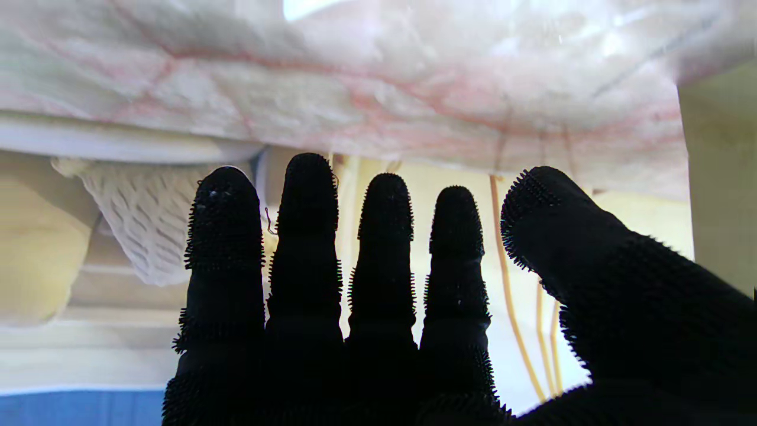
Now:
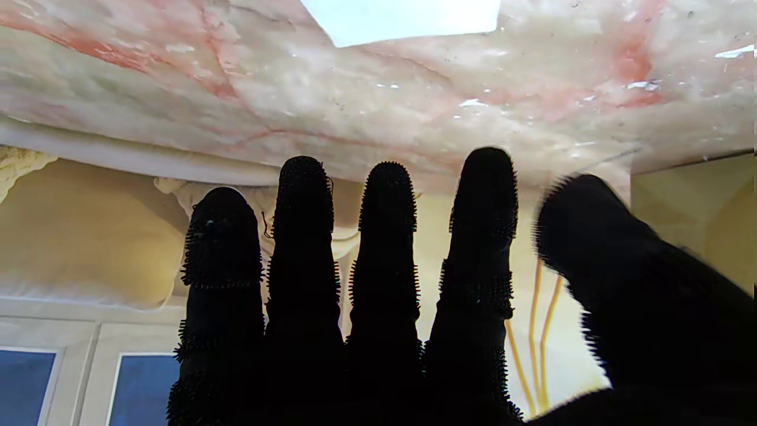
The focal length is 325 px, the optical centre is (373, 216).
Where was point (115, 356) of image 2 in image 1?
out of view
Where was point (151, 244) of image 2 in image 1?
[42, 241]
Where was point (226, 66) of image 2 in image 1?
out of view
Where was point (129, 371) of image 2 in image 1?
[1, 416]
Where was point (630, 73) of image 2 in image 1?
out of view
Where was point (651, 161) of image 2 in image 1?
[720, 43]
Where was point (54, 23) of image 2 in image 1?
out of view
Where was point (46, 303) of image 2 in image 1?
out of view
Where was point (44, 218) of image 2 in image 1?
out of view
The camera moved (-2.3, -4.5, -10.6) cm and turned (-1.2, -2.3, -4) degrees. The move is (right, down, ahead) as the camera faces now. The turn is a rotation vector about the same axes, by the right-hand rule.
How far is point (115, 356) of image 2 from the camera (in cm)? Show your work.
In image 1: out of view, so can't triangulate
Estimated depth ≈ 38.8 cm
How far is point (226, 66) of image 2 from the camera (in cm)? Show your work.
In image 1: out of view, so can't triangulate
Estimated depth ≈ 23.9 cm
